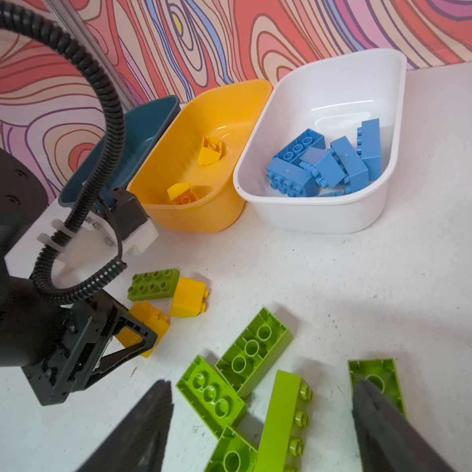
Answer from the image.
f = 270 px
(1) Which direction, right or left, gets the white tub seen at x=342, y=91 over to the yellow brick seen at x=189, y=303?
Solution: Left.
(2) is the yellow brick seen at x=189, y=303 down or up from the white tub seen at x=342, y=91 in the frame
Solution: Down.
